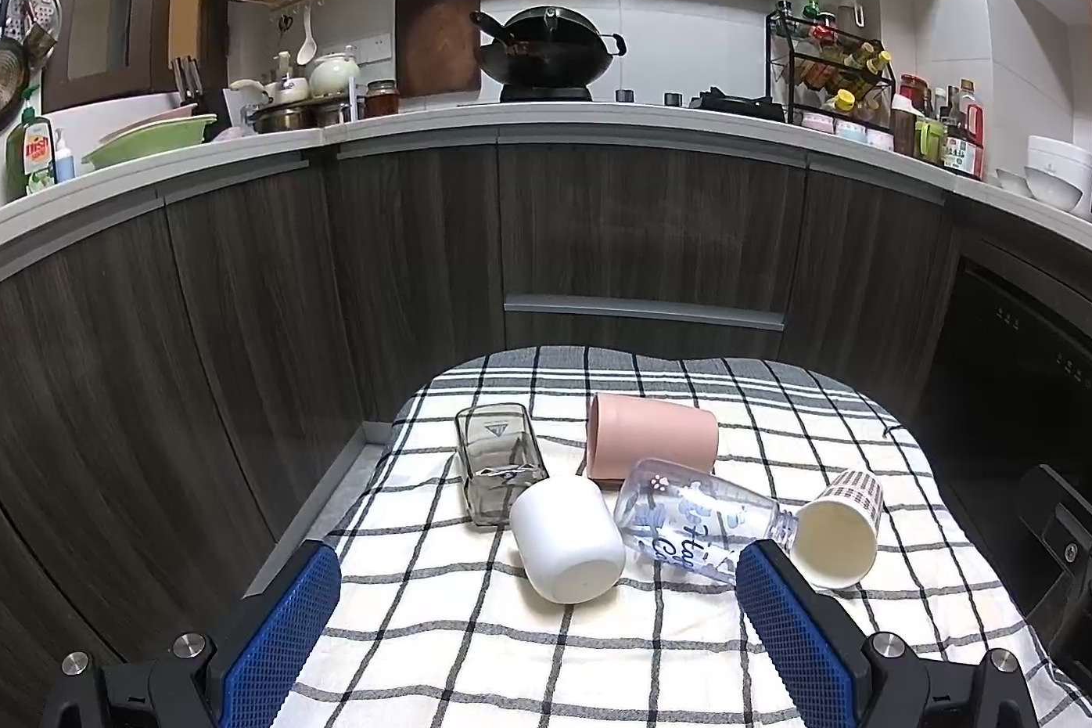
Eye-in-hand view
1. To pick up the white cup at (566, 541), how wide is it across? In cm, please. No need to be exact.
6 centimeters
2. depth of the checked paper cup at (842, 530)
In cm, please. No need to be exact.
28 centimeters
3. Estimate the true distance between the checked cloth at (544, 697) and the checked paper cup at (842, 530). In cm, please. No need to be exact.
23 centimeters
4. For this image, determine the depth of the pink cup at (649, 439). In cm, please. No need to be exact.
38 centimeters
